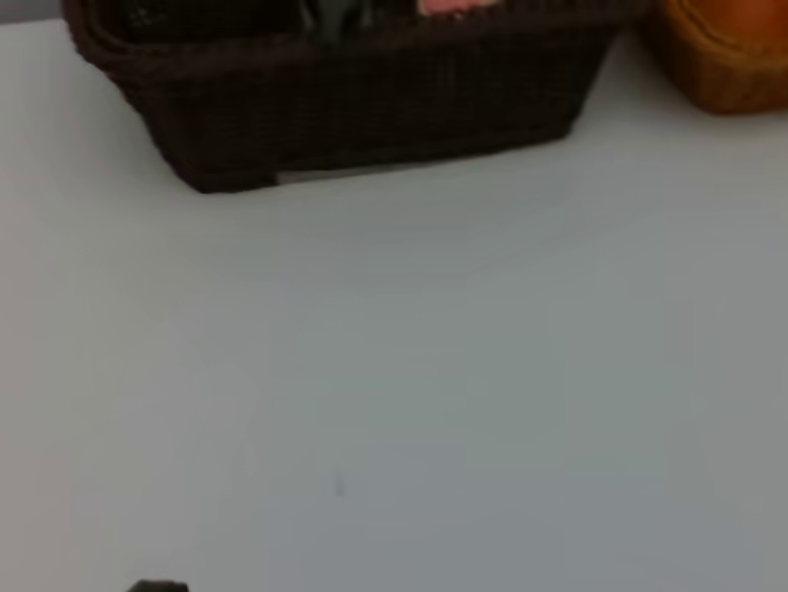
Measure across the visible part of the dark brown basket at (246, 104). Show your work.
True size: about 23.1 cm
Edges: (126, 96), (585, 96)
Apparent size = 585 - 126 = 459 px
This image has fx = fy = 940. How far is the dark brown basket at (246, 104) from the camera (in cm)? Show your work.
Depth = focal length * true size / apparent size = 940 * 23.1 / 459 = 47.3 cm
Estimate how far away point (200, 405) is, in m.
0.417
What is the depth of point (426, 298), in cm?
46.7
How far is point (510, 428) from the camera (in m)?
0.424
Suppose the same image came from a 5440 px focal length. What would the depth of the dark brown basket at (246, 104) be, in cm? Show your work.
Depth = focal length * true size / apparent size = 5440 * 23.1 / 459 = 273.8 cm
